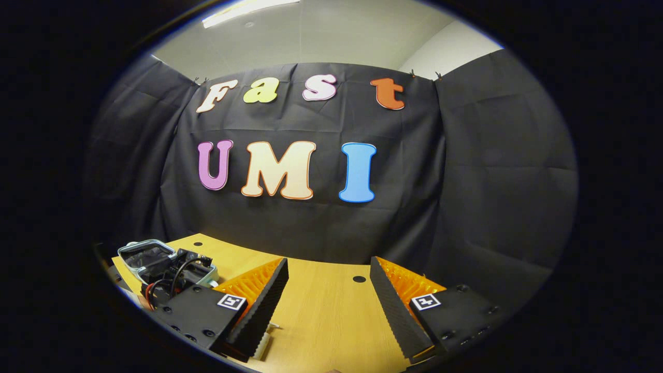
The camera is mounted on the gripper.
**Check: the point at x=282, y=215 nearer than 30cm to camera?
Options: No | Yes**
No

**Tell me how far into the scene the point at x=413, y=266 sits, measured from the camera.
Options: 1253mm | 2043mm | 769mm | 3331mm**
769mm

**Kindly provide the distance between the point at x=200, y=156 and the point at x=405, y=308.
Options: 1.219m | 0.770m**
1.219m

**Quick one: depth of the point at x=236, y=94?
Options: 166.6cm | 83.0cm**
83.0cm

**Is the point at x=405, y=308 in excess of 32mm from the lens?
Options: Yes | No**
Yes

